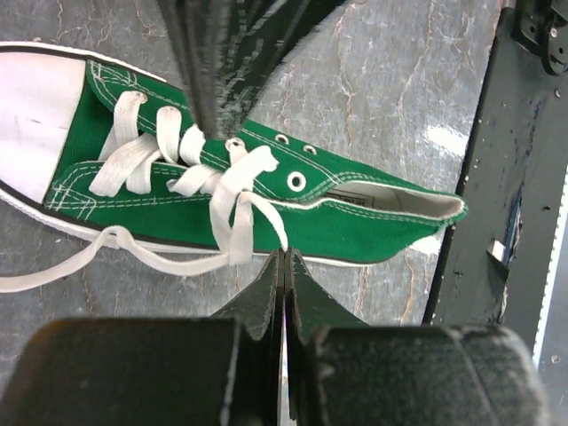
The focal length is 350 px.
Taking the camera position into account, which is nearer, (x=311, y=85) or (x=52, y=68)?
(x=52, y=68)

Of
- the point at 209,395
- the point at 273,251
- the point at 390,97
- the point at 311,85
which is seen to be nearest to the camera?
the point at 209,395

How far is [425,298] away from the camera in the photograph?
272 mm

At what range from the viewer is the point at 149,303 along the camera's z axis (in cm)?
20.3

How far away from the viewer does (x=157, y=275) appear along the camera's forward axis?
20.5 cm

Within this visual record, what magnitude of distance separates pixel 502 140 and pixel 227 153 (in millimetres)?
264

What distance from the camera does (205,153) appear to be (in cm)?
16.0

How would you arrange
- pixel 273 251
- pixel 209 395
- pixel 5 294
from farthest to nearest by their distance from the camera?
1. pixel 5 294
2. pixel 273 251
3. pixel 209 395

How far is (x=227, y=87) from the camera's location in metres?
0.092

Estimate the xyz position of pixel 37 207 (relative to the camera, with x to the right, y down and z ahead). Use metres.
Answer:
(-0.118, -0.003, 0.162)

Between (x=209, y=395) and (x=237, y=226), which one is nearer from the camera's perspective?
(x=209, y=395)

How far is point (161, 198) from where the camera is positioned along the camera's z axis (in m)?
0.174

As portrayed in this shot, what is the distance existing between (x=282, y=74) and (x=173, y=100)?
3.65 inches

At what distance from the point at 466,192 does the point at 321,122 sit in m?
0.141

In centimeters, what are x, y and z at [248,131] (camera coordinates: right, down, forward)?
(-2.1, -4.2, 17.6)

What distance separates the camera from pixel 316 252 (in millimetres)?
202

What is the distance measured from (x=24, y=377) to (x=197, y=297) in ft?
0.617

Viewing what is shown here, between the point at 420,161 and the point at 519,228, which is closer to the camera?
the point at 420,161

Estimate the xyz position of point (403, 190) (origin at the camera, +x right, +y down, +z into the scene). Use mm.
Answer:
(63, -13, 191)

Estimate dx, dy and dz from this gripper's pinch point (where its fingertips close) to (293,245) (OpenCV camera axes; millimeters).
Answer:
(4, -1, 48)

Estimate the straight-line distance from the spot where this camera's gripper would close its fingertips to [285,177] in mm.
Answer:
41

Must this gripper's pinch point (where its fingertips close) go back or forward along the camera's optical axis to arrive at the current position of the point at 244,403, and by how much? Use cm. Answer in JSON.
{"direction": "back", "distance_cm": 10.5}

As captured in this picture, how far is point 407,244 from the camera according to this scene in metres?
0.208

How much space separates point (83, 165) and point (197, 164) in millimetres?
50

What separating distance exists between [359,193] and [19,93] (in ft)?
0.550

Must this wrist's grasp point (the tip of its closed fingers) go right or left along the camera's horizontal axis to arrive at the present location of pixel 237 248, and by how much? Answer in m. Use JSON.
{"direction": "left", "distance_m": 0.022}

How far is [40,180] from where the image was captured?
15.6 cm
